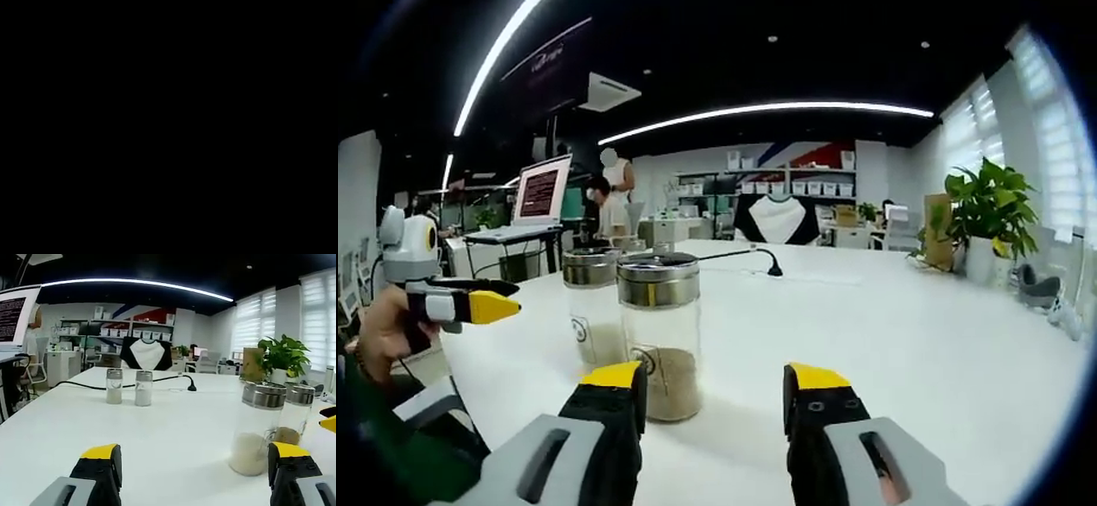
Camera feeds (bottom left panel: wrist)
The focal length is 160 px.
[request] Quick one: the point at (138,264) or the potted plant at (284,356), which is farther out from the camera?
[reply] The point at (138,264)
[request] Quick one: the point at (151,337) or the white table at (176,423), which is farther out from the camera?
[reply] The point at (151,337)
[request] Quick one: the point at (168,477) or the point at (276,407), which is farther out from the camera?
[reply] The point at (168,477)
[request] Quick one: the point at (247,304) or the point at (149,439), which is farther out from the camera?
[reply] The point at (247,304)
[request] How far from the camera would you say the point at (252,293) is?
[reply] 3075 millimeters
